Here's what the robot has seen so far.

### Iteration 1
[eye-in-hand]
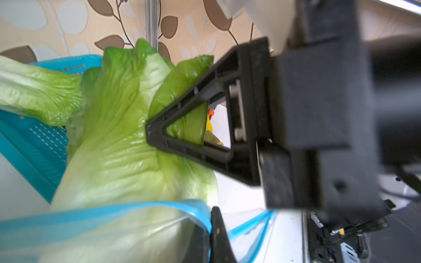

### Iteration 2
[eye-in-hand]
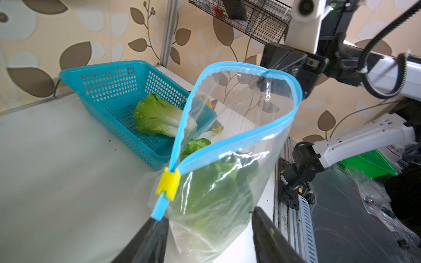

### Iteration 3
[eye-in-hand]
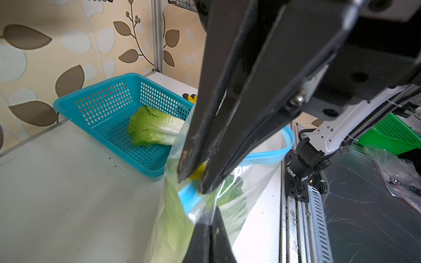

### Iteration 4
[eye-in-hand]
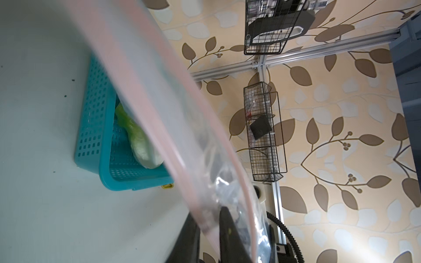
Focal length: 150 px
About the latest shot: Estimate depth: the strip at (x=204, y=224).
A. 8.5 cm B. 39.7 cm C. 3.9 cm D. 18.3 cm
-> A
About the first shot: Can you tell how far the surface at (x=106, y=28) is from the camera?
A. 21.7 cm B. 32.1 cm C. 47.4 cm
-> C
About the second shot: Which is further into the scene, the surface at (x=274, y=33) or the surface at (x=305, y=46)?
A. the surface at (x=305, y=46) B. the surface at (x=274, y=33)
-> B
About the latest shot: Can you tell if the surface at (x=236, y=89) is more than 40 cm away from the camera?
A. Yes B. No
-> A
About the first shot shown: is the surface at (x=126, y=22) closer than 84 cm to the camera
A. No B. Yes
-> B
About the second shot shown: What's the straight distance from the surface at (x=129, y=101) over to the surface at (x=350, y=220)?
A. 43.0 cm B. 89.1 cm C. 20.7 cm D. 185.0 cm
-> B
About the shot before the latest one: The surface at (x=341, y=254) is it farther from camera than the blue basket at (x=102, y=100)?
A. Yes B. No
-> B
